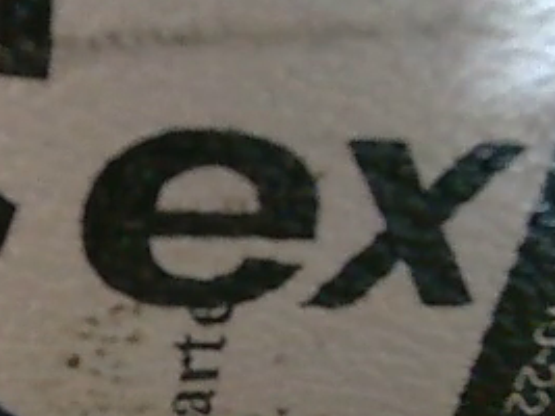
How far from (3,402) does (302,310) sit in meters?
0.020

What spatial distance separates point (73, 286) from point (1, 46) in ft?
0.049

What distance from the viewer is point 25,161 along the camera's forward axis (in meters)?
0.044

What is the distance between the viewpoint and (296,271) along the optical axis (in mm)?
50

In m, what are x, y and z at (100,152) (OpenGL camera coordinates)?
(-0.010, 0.003, -0.045)

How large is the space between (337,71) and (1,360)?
0.027 meters

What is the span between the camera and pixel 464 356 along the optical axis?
0.056 metres

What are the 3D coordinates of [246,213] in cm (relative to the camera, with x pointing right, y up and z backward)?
(-0.2, 0.0, -4.8)

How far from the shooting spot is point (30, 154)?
0.145 feet

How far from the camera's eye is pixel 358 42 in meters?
0.045

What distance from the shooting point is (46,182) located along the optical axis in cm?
4.5

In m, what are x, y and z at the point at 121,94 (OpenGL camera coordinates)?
(-0.008, 0.006, -0.044)

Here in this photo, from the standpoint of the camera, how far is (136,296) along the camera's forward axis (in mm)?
49

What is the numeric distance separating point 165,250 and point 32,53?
0.55 inches

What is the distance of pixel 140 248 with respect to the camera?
4.8 centimetres

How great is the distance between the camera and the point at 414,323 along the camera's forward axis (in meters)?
0.054
